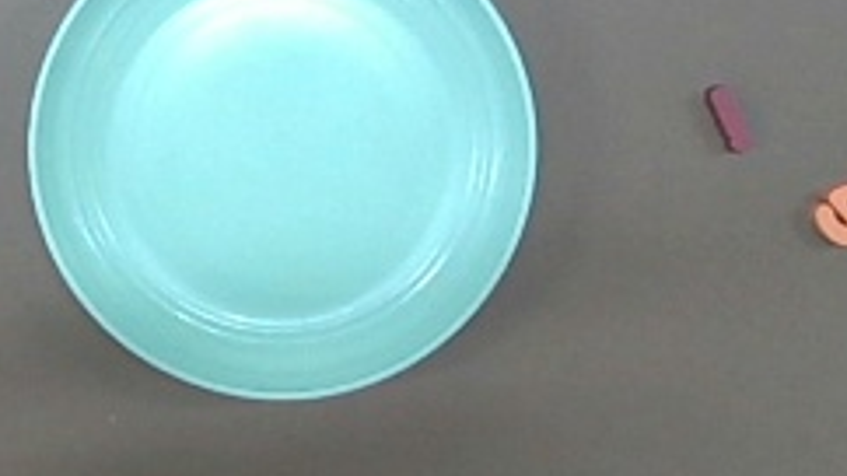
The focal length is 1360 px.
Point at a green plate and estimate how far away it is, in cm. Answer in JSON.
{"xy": [285, 148], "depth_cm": 54.8}
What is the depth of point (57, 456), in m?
0.56
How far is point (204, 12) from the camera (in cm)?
54.3
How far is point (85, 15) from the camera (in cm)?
52.5
